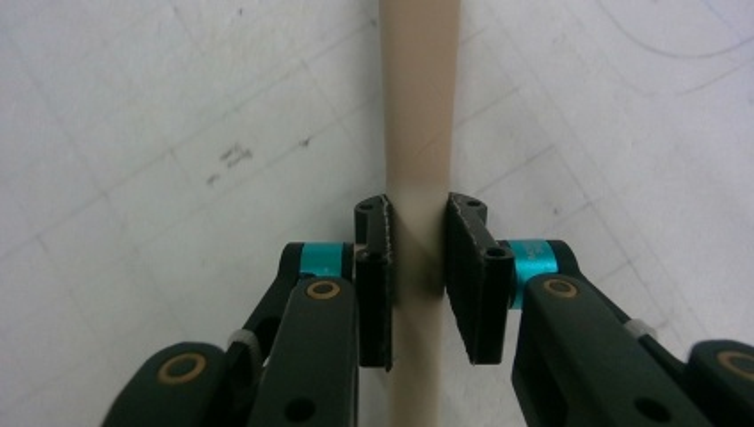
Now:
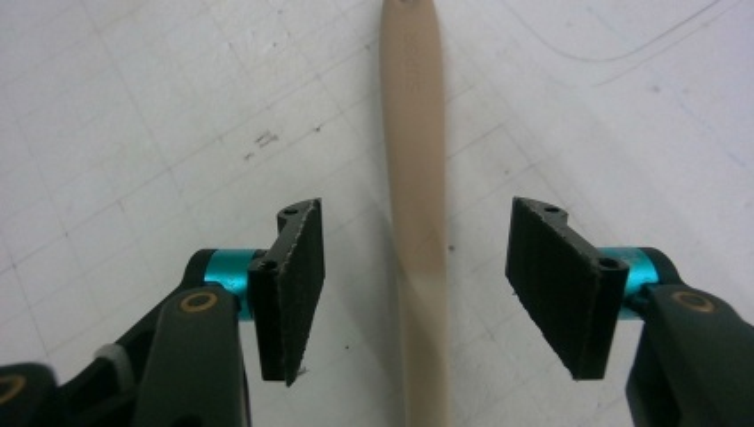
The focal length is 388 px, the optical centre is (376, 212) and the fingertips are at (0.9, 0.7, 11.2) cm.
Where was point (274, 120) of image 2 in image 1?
[246, 127]
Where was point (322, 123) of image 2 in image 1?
[312, 135]
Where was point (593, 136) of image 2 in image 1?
[671, 165]
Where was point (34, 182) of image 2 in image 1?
out of view
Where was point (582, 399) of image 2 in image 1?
out of view
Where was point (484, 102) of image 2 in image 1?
[532, 111]
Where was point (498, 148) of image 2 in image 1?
[547, 178]
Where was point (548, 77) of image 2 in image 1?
[620, 78]
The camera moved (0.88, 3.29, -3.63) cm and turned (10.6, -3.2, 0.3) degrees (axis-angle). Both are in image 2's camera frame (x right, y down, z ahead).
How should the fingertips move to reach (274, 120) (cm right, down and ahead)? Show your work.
Match in image 1: (246, 127)
Lens distortion: small
Corrected for the turn = (246, 127) rotated by (-10.6, 3.2, -0.3) degrees = (272, 201)
Shift in y = 201 - 120 = 81 px
Pixels from centre = 201 - 212 = -11 px
Depth = (focal length * move down - pixels from centre * move ahead) / shift = (388 * 3.29 - (-11) * (-3.63)) / 81 = (1276.52 - 39.93) / 81 = 1236.59 / 81 = 15.3 cm
Right of the camera = (x - centre x) * depth / focal length = (274 - 376) * 15.3 / 388 = -4.0 cm
Down from the camera = (y - centre y) * depth / focal length = (120 - 212) * 15.3 / 388 = -3.6 cm
Offset = (right, down, depth) - fingertips = (-4.0, -3.6, 15.3) - (0.9, 0.7, 11.2) = (-4.9, -4.3, 4.1) cm
Would the fingertips close on that exact spot? no
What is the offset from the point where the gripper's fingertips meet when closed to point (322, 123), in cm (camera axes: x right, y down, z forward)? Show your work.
Match in image 1: (312, 135)
Lens distortion: small
Corrected for the turn = (312, 135) rotated by (-10.6, 3.2, -0.3) degrees = (335, 208)
Shift in y = 208 - 123 = 85 px
Pixels from centre = 208 - 212 = -4 px
Depth = (focal length * move down - pixels from centre * move ahead) / shift = (388 * 3.29 - (-4) * (-3.63)) / 85 = (1276.52 - 14.52) / 85 = 1262 / 85 = 14.8 cm
Right of the camera = (x - centre x) * depth / focal length = (322 - 376) * 14.8 / 388 = -2.1 cm
Down from the camera = (y - centre y) * depth / focal length = (123 - 212) * 14.8 / 388 = -3.4 cm
Offset = (right, down, depth) - fingertips = (-2.1, -3.4, 14.8) - (0.9, 0.7, 11.2) = (-3.0, -4.1, 3.6) cm
Would the fingertips close on that exact spot? no
